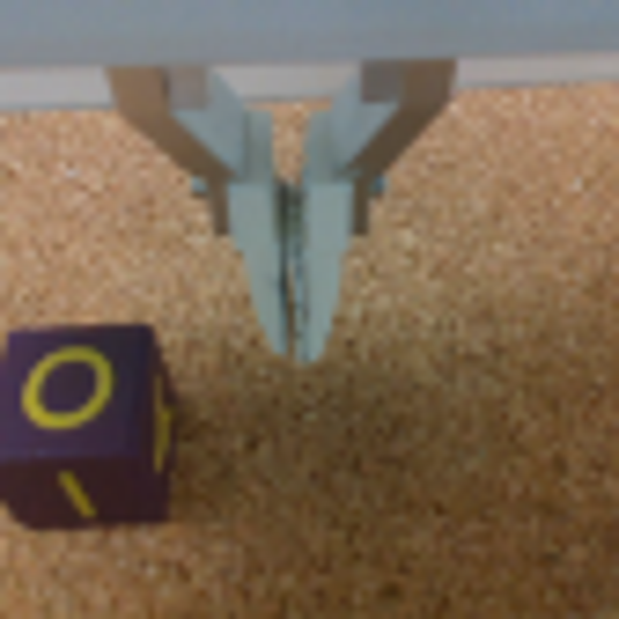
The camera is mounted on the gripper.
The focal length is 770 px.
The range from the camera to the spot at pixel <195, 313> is 226 mm.
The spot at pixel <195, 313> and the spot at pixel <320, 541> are 79 mm apart.
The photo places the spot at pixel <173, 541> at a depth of 182 mm.
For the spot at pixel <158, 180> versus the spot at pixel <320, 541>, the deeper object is the spot at pixel <158, 180>.
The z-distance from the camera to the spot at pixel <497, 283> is 228 mm.
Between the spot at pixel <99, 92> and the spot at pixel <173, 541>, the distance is 179 mm.
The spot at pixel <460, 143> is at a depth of 269 mm.
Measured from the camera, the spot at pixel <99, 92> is 289 mm away.
